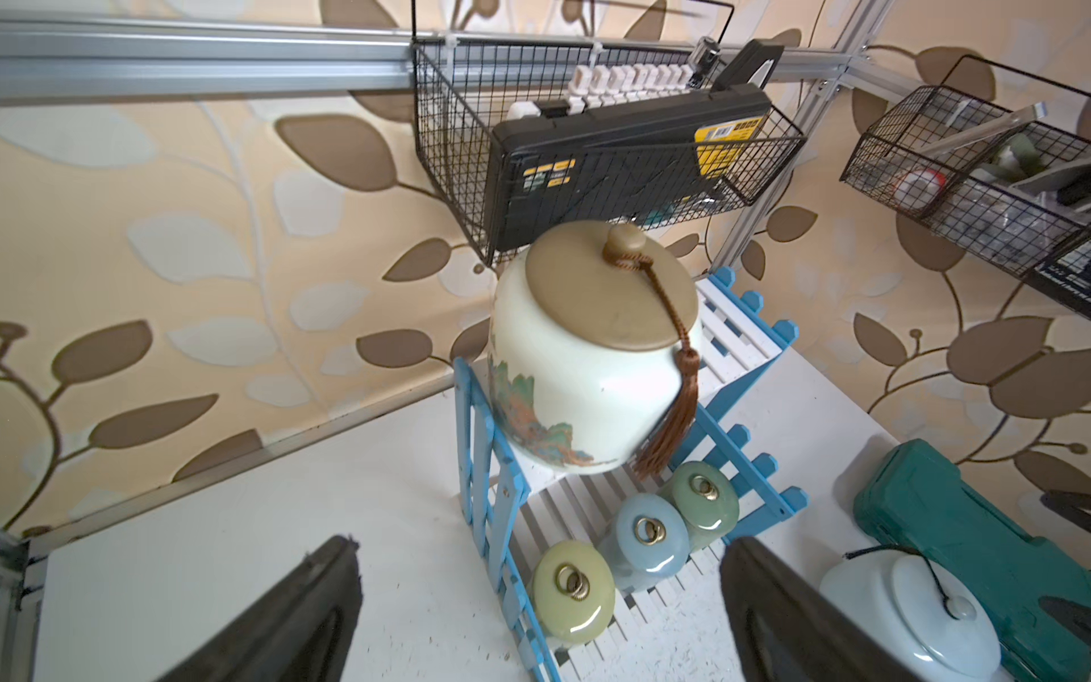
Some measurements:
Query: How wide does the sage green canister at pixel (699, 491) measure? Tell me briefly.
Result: roughly 69 mm
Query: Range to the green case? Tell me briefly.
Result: Roughly 530 mm from the viewpoint.
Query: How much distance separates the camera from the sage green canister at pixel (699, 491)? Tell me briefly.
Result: Looks like 429 mm.
